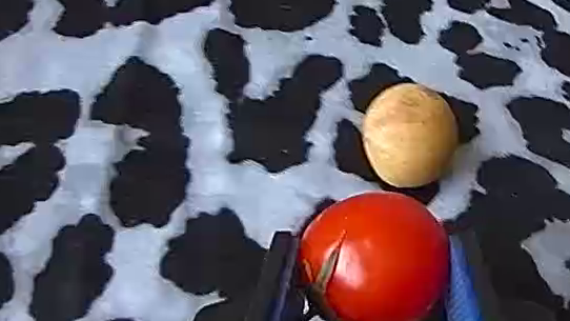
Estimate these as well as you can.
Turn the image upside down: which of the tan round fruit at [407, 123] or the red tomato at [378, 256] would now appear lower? the tan round fruit
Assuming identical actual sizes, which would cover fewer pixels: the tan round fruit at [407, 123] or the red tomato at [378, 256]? the tan round fruit
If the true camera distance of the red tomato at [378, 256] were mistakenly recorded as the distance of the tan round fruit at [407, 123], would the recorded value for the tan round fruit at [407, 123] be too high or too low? too low
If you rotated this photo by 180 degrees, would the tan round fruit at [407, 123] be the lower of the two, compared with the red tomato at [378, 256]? yes
